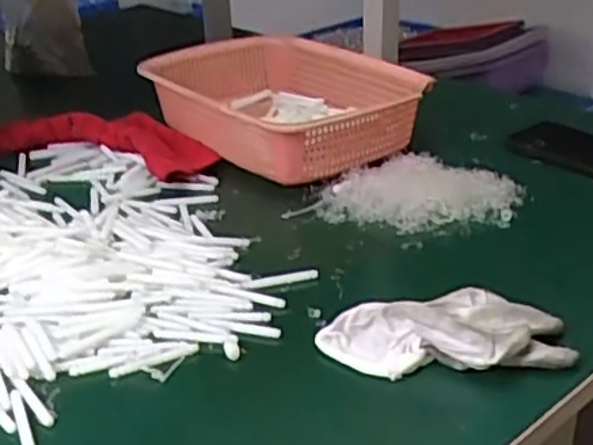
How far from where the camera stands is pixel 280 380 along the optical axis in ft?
1.639

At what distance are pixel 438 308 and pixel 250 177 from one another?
0.956 ft

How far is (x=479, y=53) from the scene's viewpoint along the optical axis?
1.697m

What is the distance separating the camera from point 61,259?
607 mm

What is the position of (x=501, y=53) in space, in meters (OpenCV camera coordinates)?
(0.444, -0.366, 1.682)

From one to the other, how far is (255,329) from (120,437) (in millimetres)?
121

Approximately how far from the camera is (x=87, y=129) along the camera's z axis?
2.712ft

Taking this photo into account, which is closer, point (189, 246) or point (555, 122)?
point (189, 246)

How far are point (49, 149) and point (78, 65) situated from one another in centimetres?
23.8

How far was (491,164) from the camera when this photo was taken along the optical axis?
2.378 feet

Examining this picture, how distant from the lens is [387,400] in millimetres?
473

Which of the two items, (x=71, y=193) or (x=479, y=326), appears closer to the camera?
(x=479, y=326)

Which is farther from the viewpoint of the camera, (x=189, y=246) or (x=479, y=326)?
(x=189, y=246)

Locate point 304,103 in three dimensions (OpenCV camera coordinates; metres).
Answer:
(0.009, -0.135, 0.889)

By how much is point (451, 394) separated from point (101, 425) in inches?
8.25

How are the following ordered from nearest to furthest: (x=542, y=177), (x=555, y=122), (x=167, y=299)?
(x=167, y=299), (x=542, y=177), (x=555, y=122)

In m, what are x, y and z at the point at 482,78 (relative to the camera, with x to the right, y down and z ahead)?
(0.404, -0.314, 1.689)

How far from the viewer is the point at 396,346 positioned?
493 millimetres

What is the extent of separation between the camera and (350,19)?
1.944 meters

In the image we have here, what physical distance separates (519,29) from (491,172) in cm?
113.4

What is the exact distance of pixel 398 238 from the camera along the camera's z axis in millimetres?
641

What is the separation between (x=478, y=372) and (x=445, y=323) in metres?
0.036

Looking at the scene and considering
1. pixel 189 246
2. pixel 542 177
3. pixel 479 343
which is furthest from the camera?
pixel 542 177
